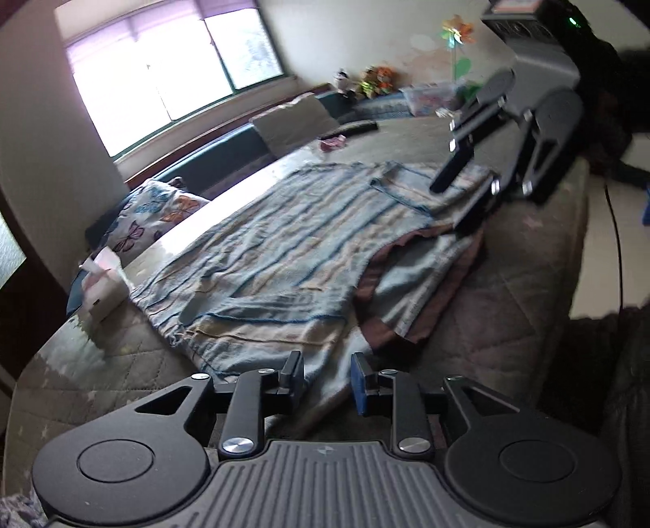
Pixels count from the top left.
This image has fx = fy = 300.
**Question:** Where in the image do you see the striped garment, and how far from the camera (in centimeters)?
**Answer:** (284, 244), 36.7 centimetres

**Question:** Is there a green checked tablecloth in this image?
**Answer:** No

